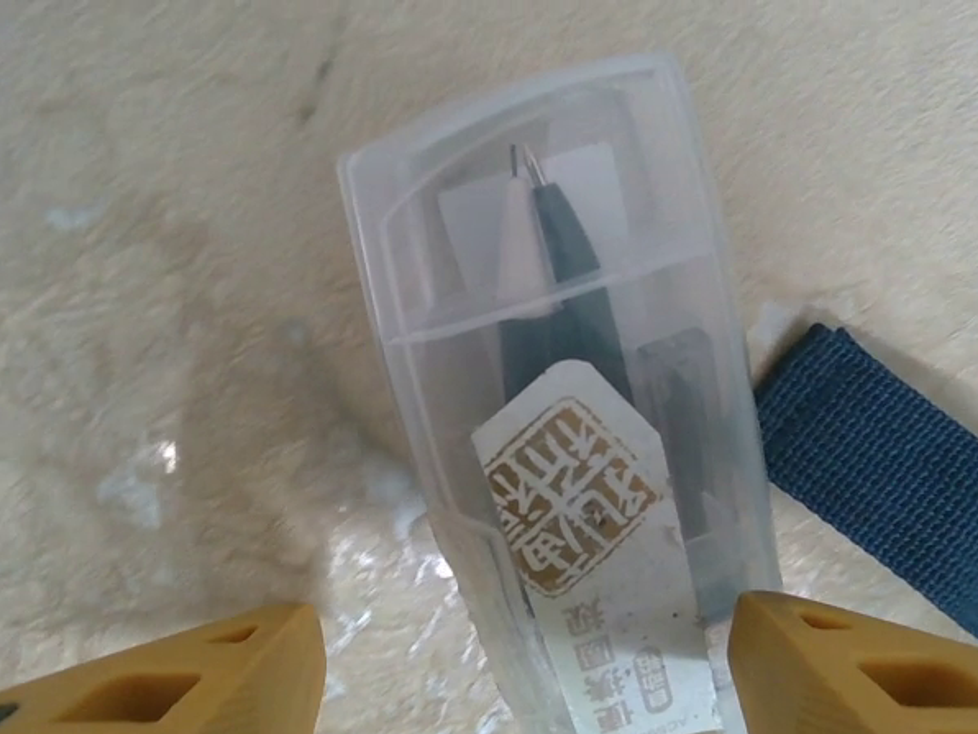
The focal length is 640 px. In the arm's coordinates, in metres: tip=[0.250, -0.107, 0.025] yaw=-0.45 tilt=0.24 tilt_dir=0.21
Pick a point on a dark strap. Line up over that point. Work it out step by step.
Dark strap: at (857, 444)
Where the gripper would land: (522, 623)
Error right in the image ≈ 0.056 m
Error up in the image ≈ 0.022 m
Image right, in the arm's axes = (cos(yaw), sin(yaw)) = (cos(-0.45), sin(-0.45)) = (0.900, -0.435)
Image up, in the arm's axes = (-sin(yaw), cos(yaw)) = (0.435, 0.900)
Move = error right * image right + error up * image up = 0.056 * (0.900, -0.435) + 0.022 * (0.435, 0.900) = (0.060, -0.005) m
Goal = tip + move = (0.250, -0.107) + (0.060, -0.005) = (0.310, -0.112) m
Length of the move = sqrt(0.060^2 + (-0.005)^2) = 0.060 m
Lined up before moving (within 0.02 m)? 0.060 >= 0.02, so no
